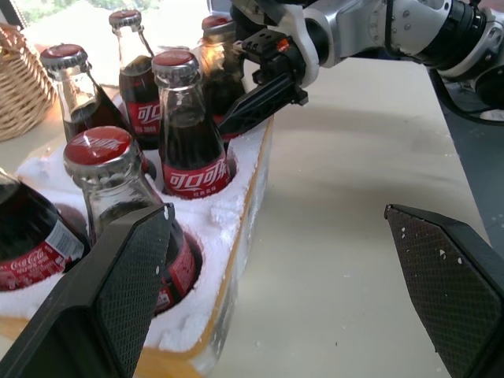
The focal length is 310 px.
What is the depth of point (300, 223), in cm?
31.4
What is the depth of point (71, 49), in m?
0.202
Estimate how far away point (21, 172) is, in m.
0.238
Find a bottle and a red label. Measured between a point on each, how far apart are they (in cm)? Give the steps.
Bottle: at (191, 149), depth ~ 20.5 cm
Red label: at (209, 180), depth ~ 21.9 cm
Gap in the image plane ~ 2.3 cm
Depth gap = 21.9 - 20.5 = 1.4 cm
Total distance = sqrt(gap in the image plane**2 + depth gap**2) = sqrt(2.3**2 + 1.4**2) = 2.7 cm
